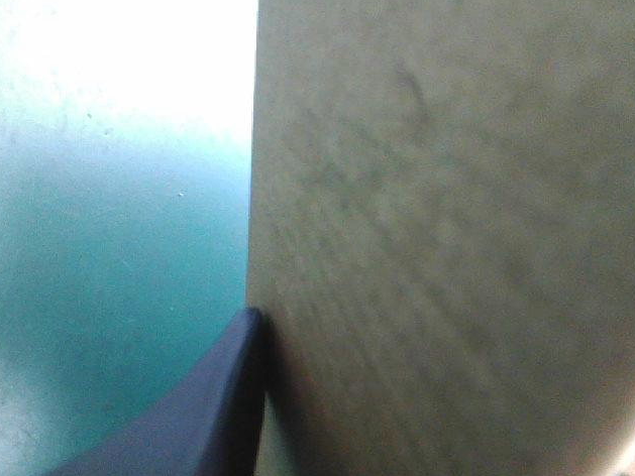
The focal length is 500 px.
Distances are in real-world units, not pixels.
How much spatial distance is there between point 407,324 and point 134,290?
21.2cm

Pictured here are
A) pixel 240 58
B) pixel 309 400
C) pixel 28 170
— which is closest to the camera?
pixel 309 400

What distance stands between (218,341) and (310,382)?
0.073ft

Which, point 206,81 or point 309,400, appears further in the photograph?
point 206,81

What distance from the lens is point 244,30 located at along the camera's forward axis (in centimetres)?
29.4

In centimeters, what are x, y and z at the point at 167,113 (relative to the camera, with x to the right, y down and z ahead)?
(-7.9, -6.5, 25.8)

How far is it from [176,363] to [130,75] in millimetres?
147

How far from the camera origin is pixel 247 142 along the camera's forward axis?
0.291 meters

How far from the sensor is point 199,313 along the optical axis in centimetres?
26.5

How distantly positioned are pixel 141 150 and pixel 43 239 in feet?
0.204

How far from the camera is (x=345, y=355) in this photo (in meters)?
0.072

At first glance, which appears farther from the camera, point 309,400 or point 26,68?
point 26,68

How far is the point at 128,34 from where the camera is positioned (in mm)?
246

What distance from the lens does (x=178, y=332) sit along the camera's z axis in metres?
0.256

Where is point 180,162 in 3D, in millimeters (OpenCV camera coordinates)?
(-73, -40, 262)

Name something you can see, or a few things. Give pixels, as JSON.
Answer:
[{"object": "board", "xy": [448, 237]}]

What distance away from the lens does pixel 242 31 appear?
292 mm

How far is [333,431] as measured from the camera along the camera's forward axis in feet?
0.256
